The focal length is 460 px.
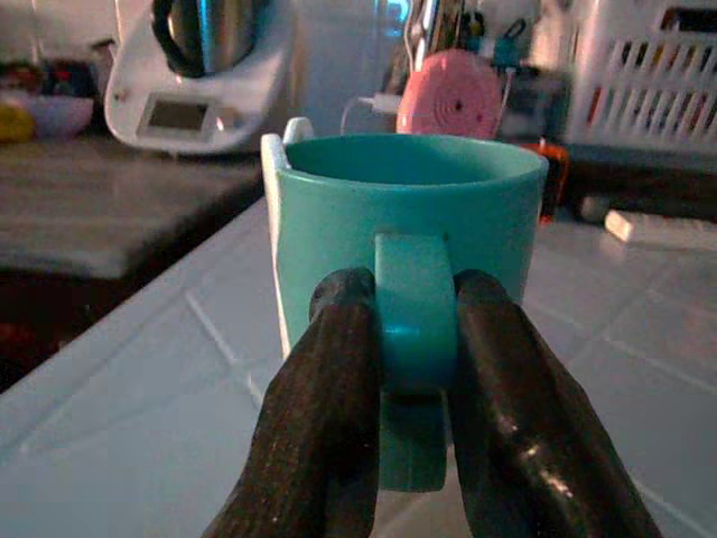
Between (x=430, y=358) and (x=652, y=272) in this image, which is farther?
(x=652, y=272)

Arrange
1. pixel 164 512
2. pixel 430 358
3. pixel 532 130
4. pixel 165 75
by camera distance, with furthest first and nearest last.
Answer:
1. pixel 165 75
2. pixel 532 130
3. pixel 164 512
4. pixel 430 358

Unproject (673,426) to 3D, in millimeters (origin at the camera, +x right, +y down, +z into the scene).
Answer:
(146, 76, 207)

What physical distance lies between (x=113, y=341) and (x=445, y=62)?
0.457 m

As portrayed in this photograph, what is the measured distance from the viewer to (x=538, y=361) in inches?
2.57

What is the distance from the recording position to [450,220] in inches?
3.94

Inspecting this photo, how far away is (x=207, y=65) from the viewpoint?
70.7 cm

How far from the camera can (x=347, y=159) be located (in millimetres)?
180

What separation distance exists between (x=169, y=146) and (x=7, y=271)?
0.373 metres

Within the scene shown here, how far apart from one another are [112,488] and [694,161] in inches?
27.31

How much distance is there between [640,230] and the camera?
46.3 cm

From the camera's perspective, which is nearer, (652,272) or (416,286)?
(416,286)

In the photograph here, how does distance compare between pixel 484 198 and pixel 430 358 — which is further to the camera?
pixel 484 198

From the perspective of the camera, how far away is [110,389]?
0.673 ft

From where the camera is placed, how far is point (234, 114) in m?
0.676

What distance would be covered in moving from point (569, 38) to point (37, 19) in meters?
1.040

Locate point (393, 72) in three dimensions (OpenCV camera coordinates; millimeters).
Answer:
(58, -319, 749)

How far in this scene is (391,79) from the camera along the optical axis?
755mm

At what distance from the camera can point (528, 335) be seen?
0.228ft

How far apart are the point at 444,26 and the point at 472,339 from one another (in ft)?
1.900

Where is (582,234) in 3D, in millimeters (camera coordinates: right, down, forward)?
(244, -31, 490)

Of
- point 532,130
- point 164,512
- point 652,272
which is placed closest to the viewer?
point 164,512

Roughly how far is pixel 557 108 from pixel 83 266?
574 mm
